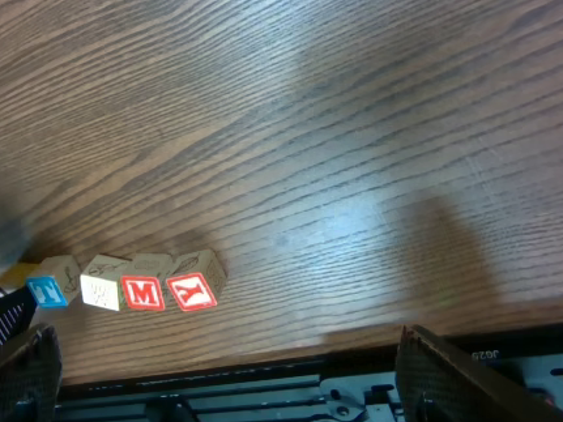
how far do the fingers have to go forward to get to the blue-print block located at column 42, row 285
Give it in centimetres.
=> I'd say 20.4 cm.
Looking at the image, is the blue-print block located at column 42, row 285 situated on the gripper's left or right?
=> Left, judging by the image.
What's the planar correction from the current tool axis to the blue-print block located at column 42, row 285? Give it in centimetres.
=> It's 14.9 cm left and 13.8 cm down.
